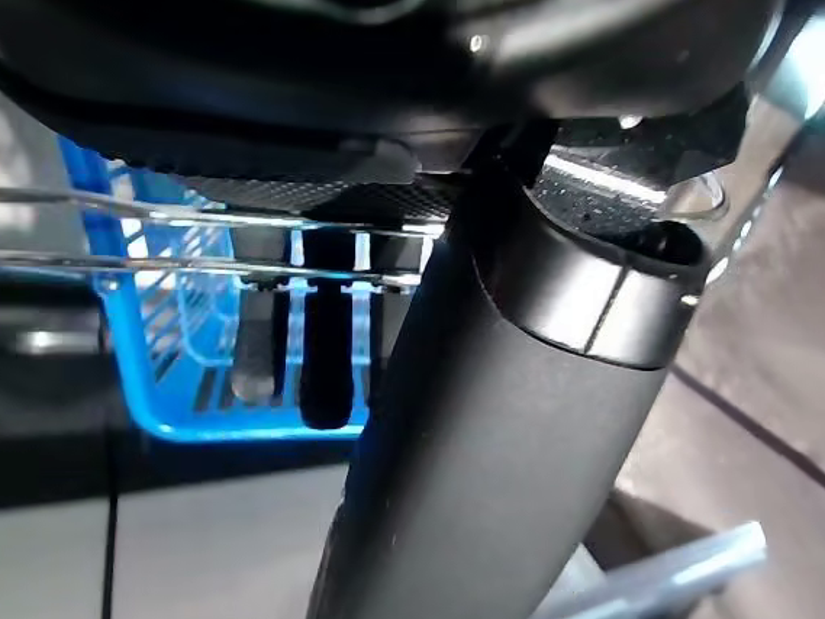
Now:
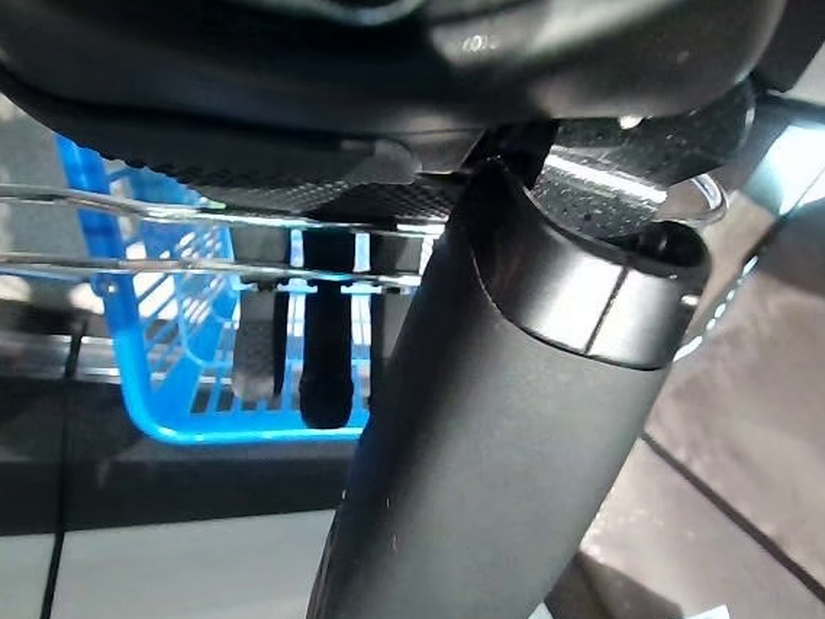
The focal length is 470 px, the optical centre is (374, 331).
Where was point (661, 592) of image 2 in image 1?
[694, 517]
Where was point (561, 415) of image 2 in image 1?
moved
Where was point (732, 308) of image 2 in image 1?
[759, 225]
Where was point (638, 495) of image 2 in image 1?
[669, 426]
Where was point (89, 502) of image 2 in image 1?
[131, 467]
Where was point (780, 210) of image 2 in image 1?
[805, 115]
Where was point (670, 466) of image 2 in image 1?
[699, 394]
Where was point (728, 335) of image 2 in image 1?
[755, 254]
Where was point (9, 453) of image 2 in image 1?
[51, 426]
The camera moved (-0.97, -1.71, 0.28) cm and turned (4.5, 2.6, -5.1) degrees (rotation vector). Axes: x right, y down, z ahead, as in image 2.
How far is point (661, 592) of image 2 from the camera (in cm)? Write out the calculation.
In image 1: (694, 517)
Lens distortion: small
Corrected for the turn = (694, 517) rotated by (-4.5, -2.6, 5.1) degrees = (655, 582)
Parallax in y = 582 - 592 = -10 px
Pixels from centre = 582 - 331 = 251 px
Depth = (focal length * move down - pixels from centre * move ahead) / parallax = (470 * (-1.71) - 251 * 0.28) / (-10) = (-803.7 - 70.28) / (-10) = -873.98 / (-10) = 87.4 cm
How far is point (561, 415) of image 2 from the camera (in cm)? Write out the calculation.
In image 1: it moved, so can't triangulate
Estimated depth ≈ 8.2 cm
